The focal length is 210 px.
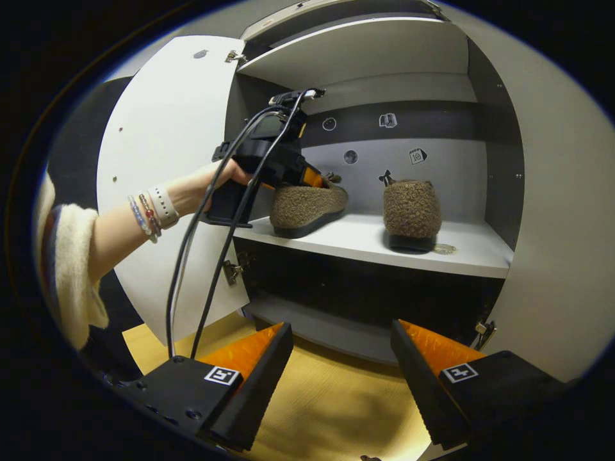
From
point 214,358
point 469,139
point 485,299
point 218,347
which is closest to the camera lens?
point 214,358

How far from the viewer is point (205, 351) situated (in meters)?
0.402

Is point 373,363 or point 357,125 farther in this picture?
point 357,125

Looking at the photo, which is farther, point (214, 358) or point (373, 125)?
point (373, 125)

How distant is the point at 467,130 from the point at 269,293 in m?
0.644

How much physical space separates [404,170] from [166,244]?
0.519 meters

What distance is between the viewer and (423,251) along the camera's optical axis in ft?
0.692

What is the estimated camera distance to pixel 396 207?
204 millimetres

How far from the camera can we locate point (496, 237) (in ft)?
0.733

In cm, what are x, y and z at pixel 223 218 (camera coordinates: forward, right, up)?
(23.9, -10.4, 1.8)

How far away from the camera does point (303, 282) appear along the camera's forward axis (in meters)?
0.520

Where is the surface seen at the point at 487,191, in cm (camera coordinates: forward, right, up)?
(30.2, 37.5, 10.0)

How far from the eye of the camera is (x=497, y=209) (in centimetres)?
23.8

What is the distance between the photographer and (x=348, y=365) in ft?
1.135

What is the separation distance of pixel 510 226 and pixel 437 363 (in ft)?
0.844

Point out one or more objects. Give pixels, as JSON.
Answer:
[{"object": "shoe cabinet", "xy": [558, 193]}]

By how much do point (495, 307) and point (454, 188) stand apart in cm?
31.9

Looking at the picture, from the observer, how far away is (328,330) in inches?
13.19
